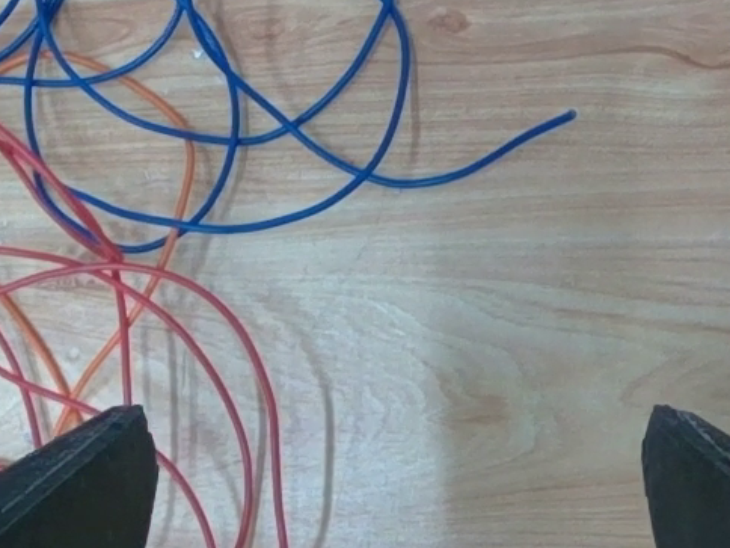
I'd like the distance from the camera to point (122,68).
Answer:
Approx. 25.1 cm
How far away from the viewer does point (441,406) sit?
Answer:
Approx. 22.4 cm
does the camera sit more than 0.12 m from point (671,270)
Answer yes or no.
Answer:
Yes
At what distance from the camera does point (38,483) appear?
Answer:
Approx. 11.0 cm
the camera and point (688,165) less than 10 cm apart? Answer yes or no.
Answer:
No
